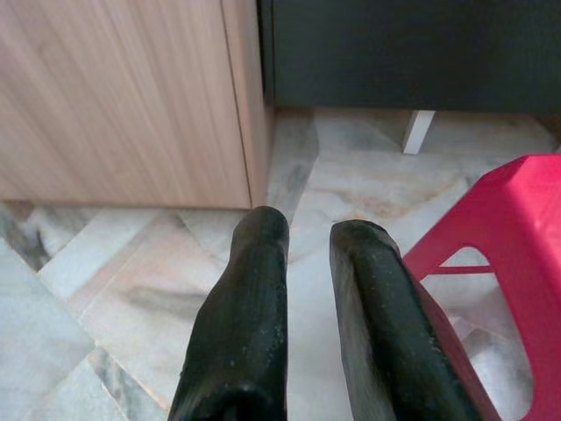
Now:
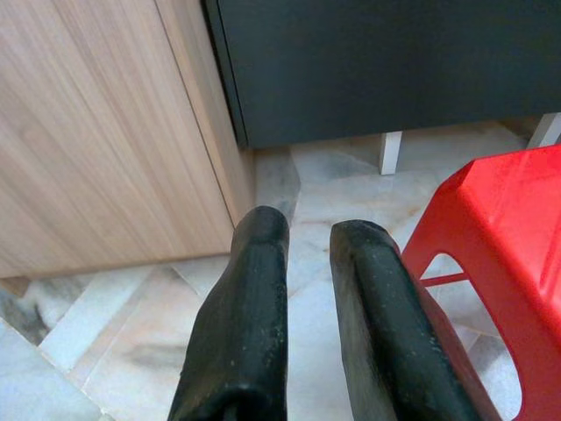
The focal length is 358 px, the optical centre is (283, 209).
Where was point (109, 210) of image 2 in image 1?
[123, 148]
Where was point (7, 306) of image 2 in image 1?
[9, 228]
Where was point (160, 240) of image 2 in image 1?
[171, 186]
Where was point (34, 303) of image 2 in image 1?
[36, 229]
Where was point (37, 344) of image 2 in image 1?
[36, 270]
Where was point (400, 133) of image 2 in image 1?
[432, 113]
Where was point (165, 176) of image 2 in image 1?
[186, 121]
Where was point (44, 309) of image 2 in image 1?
[46, 236]
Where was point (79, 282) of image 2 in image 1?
[83, 215]
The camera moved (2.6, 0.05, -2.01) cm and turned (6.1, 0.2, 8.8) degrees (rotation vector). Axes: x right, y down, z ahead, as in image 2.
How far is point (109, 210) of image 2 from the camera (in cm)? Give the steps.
Match in image 1: (123, 148)
Lens distortion: small
Corrected for the turn = (123, 148) rotated by (-6.1, -0.2, -8.8) degrees = (118, 211)
Parallax in x = 118 − 109 = 9 px, too small to triangulate
Estimated depth ≈ 62.9 cm
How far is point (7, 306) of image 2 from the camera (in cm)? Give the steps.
Match in image 1: (9, 228)
Lens distortion: small
Corrected for the turn = (9, 228) rotated by (-6.1, -0.2, -8.8) degrees = (11, 309)
Parallax in x = 11 − 7 = 4 px, too small to triangulate
Estimated depth ≈ 81.9 cm
